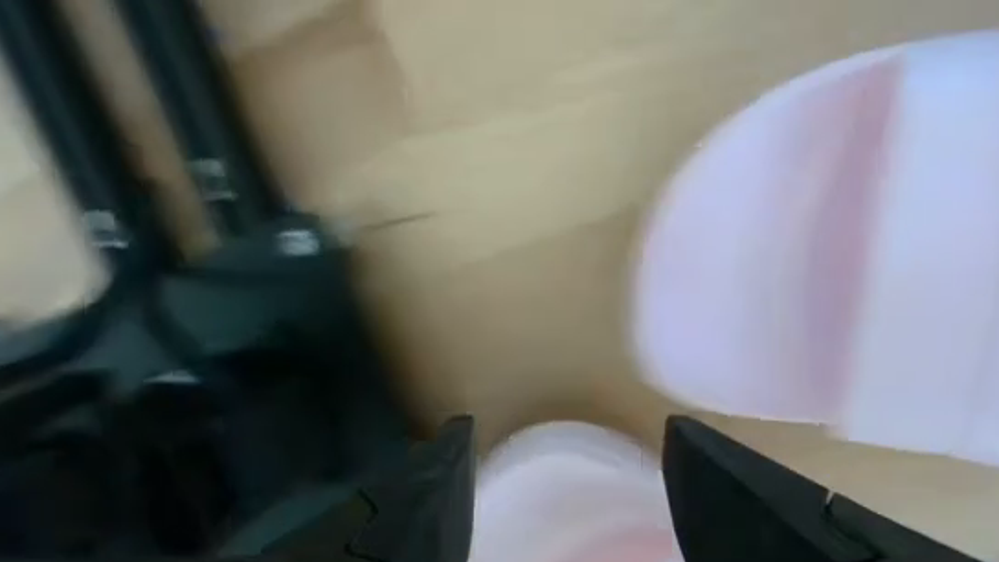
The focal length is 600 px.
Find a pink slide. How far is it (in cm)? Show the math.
Location: (860, 278)
Endpoints: (858, 56), (858, 439)
Size in the image = 439 - 56 = 383 px
Physical size ≈ 9.5 cm
Distance from the camera = focal length · physical size / size in the image = 600 · 9.5 / 383 = 14.9 cm
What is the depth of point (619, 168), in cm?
18.2
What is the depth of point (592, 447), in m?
0.208
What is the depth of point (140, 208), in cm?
20.1
